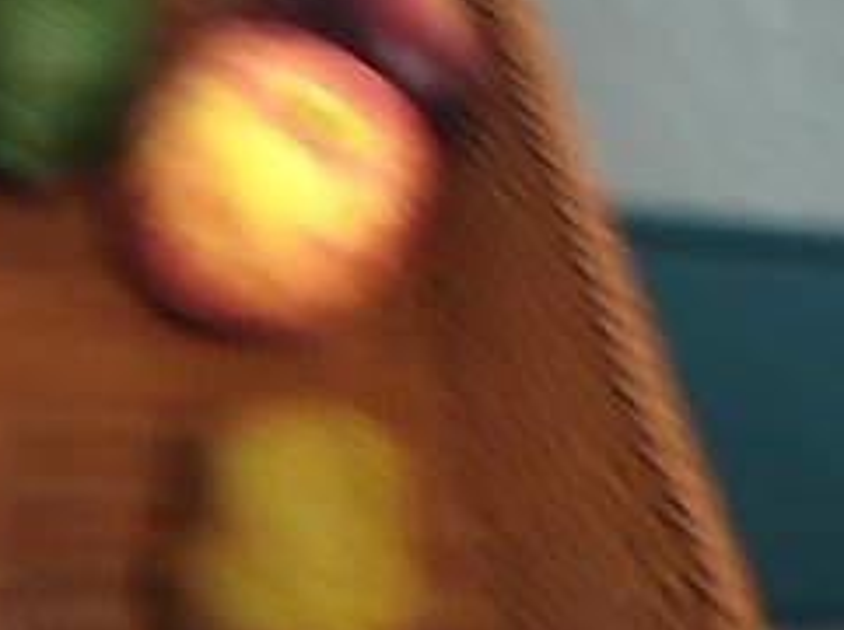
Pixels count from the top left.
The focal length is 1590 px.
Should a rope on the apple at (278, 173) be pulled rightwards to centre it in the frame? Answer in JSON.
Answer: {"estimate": "yes"}
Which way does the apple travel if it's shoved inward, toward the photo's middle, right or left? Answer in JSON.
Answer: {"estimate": "right"}
